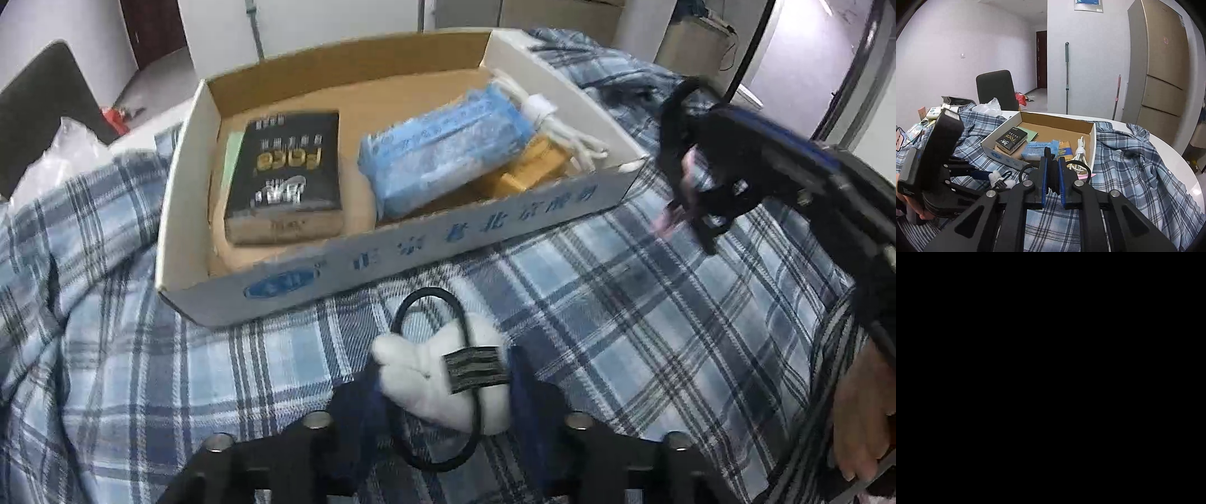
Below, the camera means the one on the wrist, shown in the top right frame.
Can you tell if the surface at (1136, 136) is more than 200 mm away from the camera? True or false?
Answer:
true
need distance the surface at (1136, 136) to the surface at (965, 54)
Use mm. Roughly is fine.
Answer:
2147
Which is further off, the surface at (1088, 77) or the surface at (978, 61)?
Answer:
surface at (978, 61)
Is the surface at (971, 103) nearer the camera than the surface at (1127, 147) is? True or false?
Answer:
false
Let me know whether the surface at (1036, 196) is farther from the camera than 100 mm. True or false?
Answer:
false
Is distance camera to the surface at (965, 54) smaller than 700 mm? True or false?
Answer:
false
